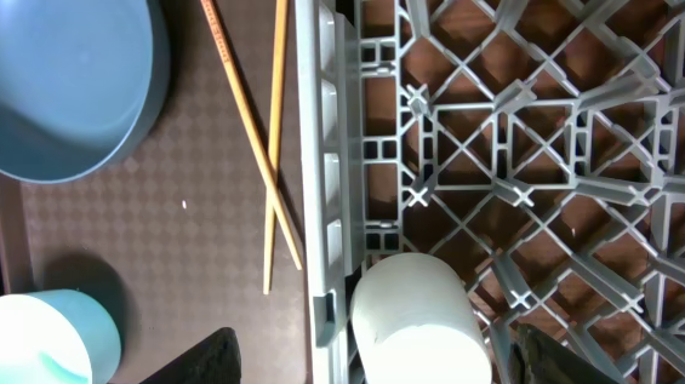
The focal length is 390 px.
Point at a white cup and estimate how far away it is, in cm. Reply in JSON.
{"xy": [416, 331], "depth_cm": 17.9}
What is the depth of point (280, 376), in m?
0.338
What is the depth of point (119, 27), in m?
0.314
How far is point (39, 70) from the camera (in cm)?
33.3
